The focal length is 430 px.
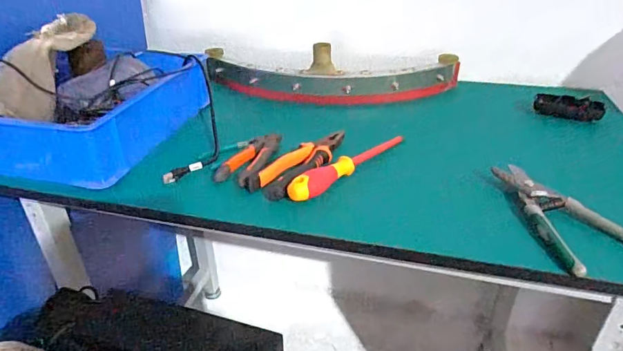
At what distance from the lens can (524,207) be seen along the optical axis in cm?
51.2

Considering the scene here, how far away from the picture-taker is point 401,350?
50.57 inches

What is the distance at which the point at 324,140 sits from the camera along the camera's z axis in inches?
26.23

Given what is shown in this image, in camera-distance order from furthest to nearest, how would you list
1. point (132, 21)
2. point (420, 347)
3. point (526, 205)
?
point (420, 347)
point (132, 21)
point (526, 205)

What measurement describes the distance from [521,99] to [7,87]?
84.0 centimetres

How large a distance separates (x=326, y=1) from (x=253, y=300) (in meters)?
1.017

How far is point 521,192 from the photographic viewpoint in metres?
0.532

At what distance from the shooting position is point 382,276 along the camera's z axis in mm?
1392

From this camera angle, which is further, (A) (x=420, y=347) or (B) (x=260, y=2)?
(B) (x=260, y=2)

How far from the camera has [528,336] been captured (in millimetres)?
1247

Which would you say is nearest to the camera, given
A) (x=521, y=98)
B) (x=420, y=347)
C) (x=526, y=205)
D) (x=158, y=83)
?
(x=526, y=205)

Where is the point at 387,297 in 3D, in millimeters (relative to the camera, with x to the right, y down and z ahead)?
(243, 388, 1365)

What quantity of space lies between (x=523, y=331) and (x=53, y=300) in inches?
47.84

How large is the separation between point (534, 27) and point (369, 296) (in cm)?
90.6

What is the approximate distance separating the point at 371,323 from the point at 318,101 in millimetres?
828

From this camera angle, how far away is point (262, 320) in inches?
51.56

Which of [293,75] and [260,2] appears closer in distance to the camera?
[293,75]

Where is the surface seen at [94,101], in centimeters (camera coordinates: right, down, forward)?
(-30.2, -10.3, 59.7)

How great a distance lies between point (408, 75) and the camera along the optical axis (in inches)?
32.96

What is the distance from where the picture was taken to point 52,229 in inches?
28.42

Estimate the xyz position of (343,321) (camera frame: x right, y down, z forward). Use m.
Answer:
(0.098, 0.447, 1.312)

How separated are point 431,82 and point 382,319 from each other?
80.6 centimetres

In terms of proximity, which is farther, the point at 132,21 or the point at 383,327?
the point at 383,327
